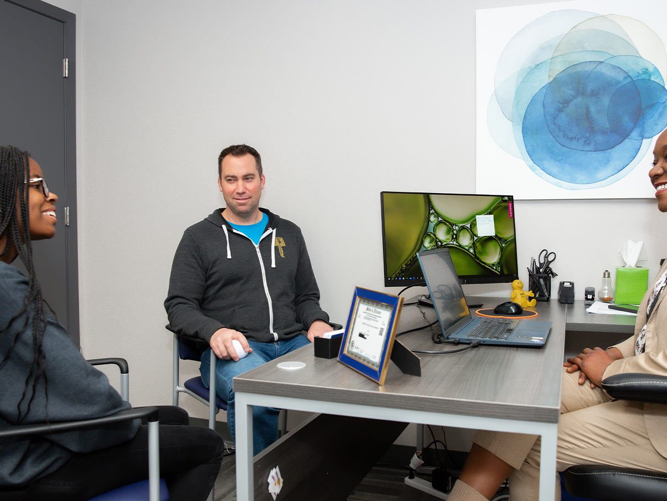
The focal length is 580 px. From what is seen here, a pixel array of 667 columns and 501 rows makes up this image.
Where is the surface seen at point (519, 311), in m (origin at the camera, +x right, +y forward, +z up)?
(0.68, 2.06, -0.22)

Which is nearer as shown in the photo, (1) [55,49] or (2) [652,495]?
(2) [652,495]

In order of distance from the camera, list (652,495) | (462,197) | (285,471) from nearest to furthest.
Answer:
1. (652,495)
2. (285,471)
3. (462,197)

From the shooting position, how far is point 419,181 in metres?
2.71

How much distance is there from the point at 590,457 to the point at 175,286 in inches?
64.2

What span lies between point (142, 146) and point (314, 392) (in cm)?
238

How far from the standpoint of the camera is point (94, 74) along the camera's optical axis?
10.9 feet

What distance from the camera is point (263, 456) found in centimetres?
139

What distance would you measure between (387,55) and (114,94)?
1.57 m

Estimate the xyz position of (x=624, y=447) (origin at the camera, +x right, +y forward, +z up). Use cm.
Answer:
(69, 133, -47)

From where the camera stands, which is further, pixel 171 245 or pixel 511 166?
pixel 171 245

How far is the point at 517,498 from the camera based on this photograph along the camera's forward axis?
1.43 metres

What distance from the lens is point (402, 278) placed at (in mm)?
2071

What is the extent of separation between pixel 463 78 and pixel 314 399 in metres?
1.89

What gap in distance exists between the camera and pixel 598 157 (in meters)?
2.44

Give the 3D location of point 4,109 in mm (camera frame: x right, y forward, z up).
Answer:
(-1650, 2967, 704)

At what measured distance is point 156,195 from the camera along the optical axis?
3.19m

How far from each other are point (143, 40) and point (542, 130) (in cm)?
216

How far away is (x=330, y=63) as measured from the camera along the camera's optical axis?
2.84 m

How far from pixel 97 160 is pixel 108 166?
0.27 ft

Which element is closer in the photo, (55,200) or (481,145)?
(55,200)

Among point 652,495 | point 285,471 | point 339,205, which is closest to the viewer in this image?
point 652,495

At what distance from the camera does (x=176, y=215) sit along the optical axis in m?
3.15
